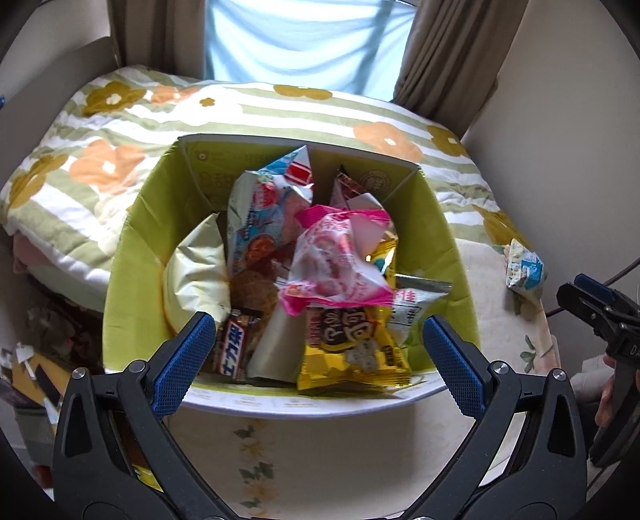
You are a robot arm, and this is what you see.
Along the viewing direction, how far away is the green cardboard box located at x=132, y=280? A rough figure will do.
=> 16 cm
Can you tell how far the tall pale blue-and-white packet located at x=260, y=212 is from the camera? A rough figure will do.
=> 21 cm
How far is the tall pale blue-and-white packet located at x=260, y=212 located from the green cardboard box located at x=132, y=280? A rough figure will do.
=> 13 cm
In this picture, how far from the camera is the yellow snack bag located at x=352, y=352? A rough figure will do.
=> 16 cm
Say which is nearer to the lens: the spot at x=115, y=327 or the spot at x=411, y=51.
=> the spot at x=115, y=327
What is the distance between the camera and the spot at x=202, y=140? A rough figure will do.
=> 24 cm
